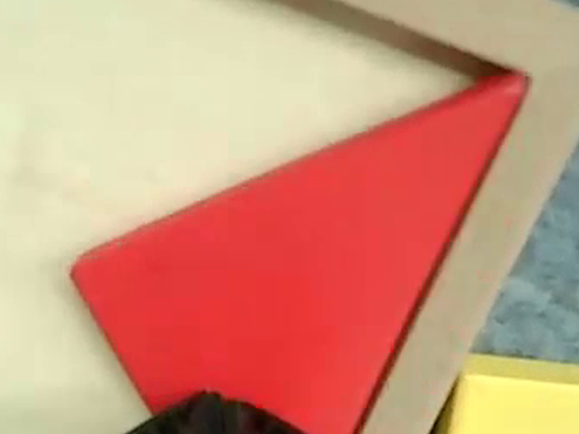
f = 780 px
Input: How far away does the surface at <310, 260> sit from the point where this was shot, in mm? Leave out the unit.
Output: 115
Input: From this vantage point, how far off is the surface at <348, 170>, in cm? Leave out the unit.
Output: 11.0
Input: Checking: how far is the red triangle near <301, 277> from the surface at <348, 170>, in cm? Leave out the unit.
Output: 1.8
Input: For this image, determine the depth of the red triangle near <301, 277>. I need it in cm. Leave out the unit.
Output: 11.6
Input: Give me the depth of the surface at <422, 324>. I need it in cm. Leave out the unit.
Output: 11.6
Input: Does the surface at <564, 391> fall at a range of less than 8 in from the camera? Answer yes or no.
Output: Yes
